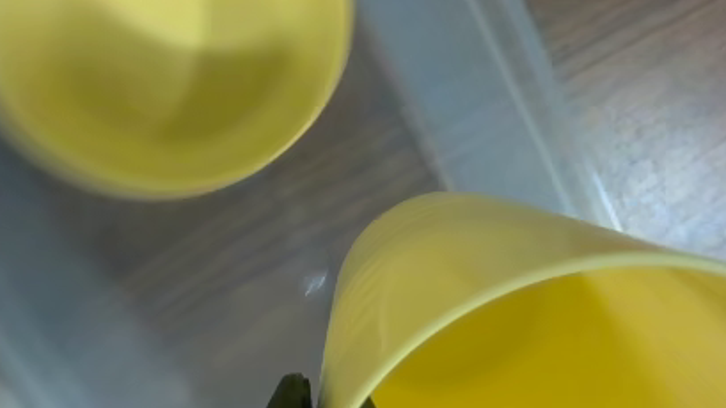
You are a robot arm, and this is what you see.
The camera sees the point at [260, 348] at a depth of 10.9 inches.
The camera sees the point at [13, 102] at a depth of 7.0 inches.
The camera sees the point at [469, 105] at a depth of 11.4 inches.
The camera sees the point at [25, 217] at a depth of 9.6 inches.
